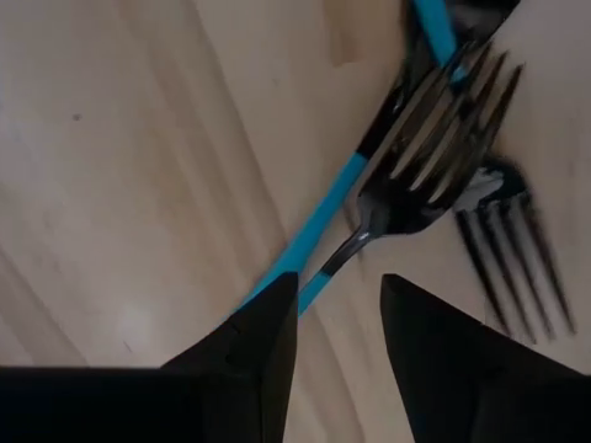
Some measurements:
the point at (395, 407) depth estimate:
6 inches.
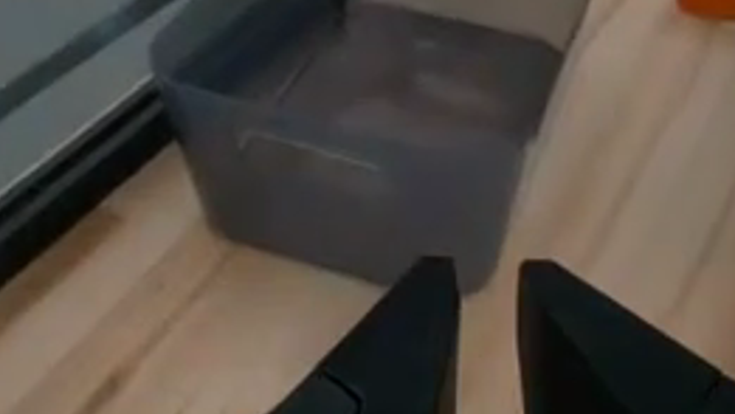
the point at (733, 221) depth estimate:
15 inches.
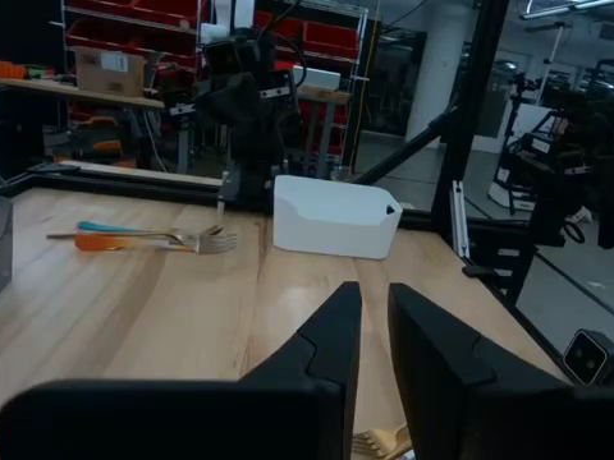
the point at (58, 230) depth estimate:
23 inches.
